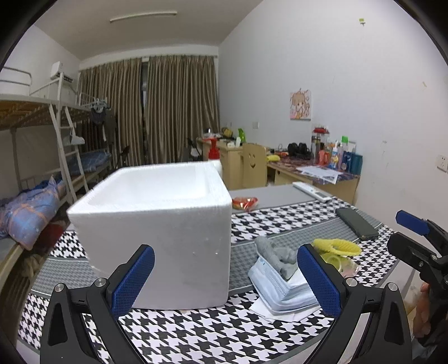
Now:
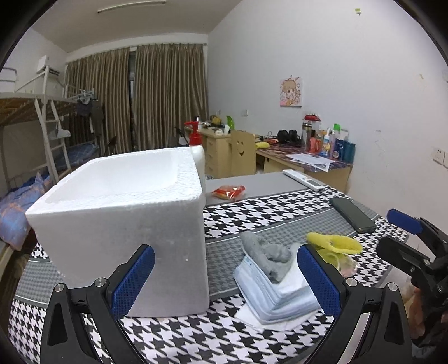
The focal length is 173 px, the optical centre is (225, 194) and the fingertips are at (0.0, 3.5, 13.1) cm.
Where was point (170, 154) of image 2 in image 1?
[195, 167]
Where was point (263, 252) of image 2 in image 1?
[275, 253]
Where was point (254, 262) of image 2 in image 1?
[267, 261]
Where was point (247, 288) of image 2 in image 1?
[260, 284]
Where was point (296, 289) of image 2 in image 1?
[303, 283]
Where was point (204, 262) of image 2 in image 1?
[229, 257]
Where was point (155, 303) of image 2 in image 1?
[180, 297]
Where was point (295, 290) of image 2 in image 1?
[302, 284]
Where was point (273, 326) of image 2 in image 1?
[283, 317]
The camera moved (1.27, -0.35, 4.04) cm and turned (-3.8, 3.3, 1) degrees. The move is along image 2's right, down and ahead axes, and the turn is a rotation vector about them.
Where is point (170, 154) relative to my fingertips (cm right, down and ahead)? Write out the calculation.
Match in image 1: (195, 167)
Lens distortion: too large to triangulate
Depth ~ 24.5 cm
Right of the camera ~ -8.3 cm
Down from the camera ~ -6.1 cm
From the fingertips = (right, down, depth) - fingertips = (-8.3, -6.1, 24.5) - (0.0, 3.5, 13.1) = (-8.3, -9.6, 11.4) cm
If I closed now, would that point be between the fingertips? no
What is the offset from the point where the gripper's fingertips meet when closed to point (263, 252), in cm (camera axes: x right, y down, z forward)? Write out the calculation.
Match in image 1: (275, 253)
Lens distortion: too large to triangulate
Depth ~ 20.8 cm
Right of the camera ~ 4.8 cm
Down from the camera ~ 7.3 cm
From the fingertips = (right, down, depth) - fingertips = (4.8, 7.3, 20.8) - (0.0, 3.5, 13.1) = (4.8, 3.8, 7.7) cm
If I closed now, would that point be between the fingertips? no
